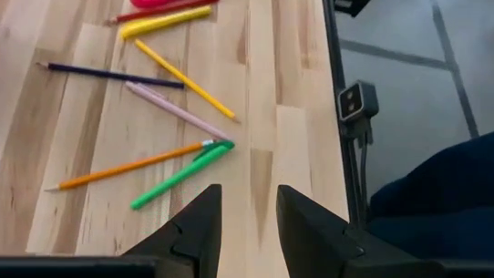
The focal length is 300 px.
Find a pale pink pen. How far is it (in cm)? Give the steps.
Location: (138, 87)
Endpoints: (126, 82), (230, 140)
Size in pixels = sqrt((230 - 126)**2 + (140 - 82)**2) = 119 px
True size ~ 14.7 cm
Distance = focal length * true size / size in pixels = 300 * 14.7 / 119 = 37.1 cm
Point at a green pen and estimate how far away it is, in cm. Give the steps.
Location: (220, 149)
Endpoints: (131, 207), (230, 141)
Size in pixels = sqrt((230 - 131)**2 + (207 - 141)**2) = 119 px
True size ~ 13.8 cm
Distance = focal length * true size / size in pixels = 300 * 13.8 / 119 = 34.8 cm
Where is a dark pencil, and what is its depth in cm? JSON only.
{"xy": [54, 66], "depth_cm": 34.8}
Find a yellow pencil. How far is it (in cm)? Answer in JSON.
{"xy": [171, 68], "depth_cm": 38.6}
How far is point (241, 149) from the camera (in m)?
0.38
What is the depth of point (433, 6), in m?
2.11
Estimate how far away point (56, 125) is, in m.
0.33
